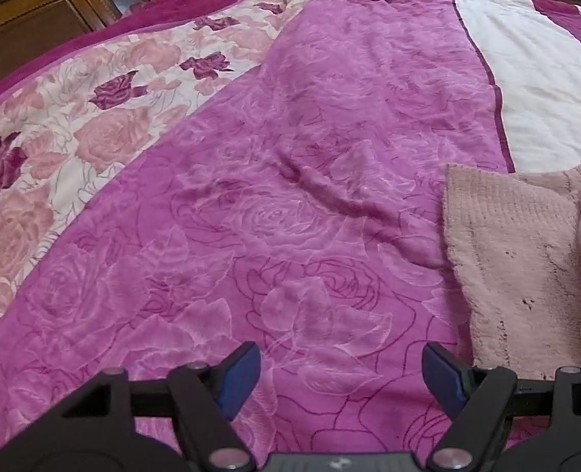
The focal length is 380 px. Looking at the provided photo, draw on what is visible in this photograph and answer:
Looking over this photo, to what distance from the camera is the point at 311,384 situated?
0.617 ft

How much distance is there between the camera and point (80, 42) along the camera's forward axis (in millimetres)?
521

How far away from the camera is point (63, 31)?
0.66 meters

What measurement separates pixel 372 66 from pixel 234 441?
0.56 metres

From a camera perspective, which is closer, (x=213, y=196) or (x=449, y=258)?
(x=449, y=258)

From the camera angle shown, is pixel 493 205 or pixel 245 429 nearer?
pixel 245 429

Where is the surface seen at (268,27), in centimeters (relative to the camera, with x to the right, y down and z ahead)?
(-6.1, -46.0, 75.3)

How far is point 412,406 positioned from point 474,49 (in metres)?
0.61

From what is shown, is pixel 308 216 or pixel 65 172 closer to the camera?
pixel 308 216

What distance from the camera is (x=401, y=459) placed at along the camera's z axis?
0.06 metres

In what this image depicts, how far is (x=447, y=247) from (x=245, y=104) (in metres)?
0.34

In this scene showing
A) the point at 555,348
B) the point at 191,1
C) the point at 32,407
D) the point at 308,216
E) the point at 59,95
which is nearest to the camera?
the point at 555,348

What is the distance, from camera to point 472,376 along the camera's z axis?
9.2cm

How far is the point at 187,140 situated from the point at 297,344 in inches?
11.98

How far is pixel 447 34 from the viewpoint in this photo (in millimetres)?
625

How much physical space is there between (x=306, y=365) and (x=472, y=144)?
29.3cm

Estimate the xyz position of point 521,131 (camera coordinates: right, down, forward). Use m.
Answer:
(0.254, -0.122, 0.358)

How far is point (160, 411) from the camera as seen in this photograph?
3.48 inches

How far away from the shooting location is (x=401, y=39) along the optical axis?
2.018 ft

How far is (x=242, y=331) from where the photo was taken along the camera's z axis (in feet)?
0.76

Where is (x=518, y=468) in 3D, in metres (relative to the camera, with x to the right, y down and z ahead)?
(0.037, 0.039, 0.046)

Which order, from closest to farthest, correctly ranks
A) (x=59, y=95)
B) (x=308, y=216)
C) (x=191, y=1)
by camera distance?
(x=308, y=216) < (x=59, y=95) < (x=191, y=1)

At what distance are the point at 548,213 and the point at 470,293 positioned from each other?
0.416 ft
